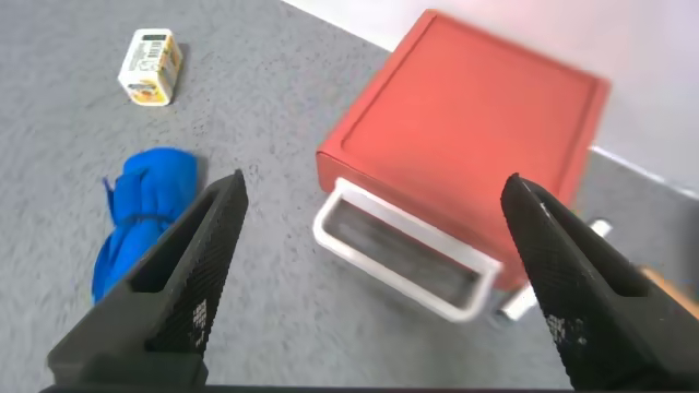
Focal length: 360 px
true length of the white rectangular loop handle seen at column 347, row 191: 150 mm.
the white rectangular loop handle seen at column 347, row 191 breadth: 58 mm.
